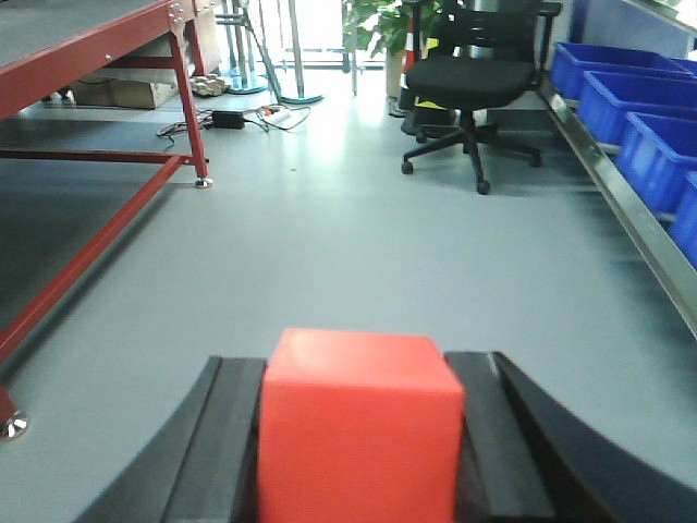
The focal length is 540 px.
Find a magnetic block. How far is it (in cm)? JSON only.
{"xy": [362, 420], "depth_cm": 8.6}
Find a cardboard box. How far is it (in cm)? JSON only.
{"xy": [148, 95], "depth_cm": 324.0}
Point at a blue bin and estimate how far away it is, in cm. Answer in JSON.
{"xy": [574, 59], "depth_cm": 215.8}
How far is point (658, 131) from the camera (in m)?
1.62
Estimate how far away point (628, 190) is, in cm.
152.8
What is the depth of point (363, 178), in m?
2.43
